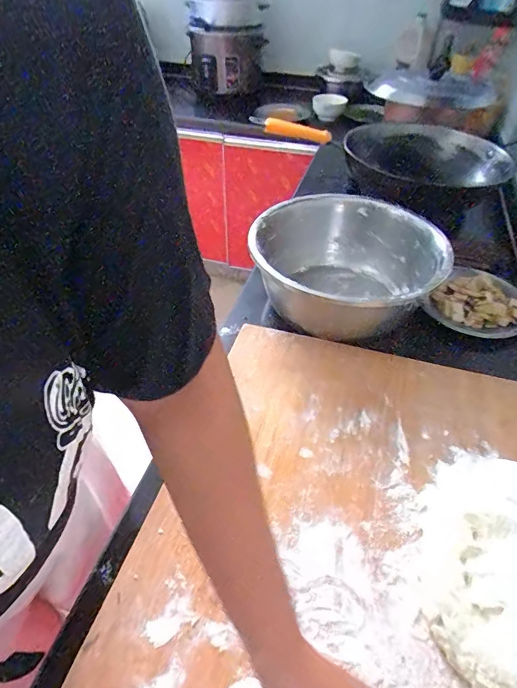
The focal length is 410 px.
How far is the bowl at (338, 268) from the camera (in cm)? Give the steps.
Edges: (250, 256), (454, 256)
True span ≈ 37.9 cm
Apparent span = 454 − 250 = 204 px
Depth = focal length × true span ÷ apparent span = 410 × 37.9 ÷ 204 = 76.2 cm
